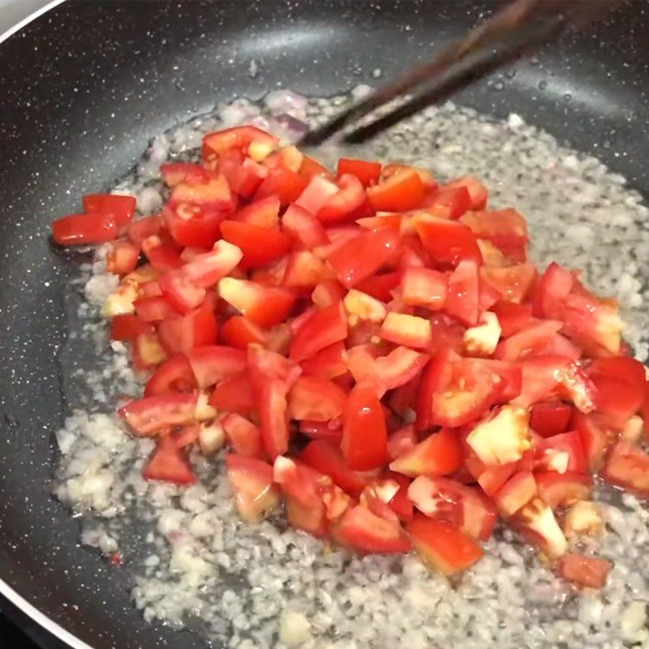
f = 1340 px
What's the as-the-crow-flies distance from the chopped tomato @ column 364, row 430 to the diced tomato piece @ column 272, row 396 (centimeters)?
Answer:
3.2 cm
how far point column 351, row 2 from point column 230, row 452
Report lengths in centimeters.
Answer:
22.1 cm
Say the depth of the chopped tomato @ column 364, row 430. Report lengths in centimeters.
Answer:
41.9 cm
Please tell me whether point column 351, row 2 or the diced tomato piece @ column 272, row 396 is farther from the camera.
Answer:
Point column 351, row 2
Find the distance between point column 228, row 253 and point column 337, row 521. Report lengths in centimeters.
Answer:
10.2 cm
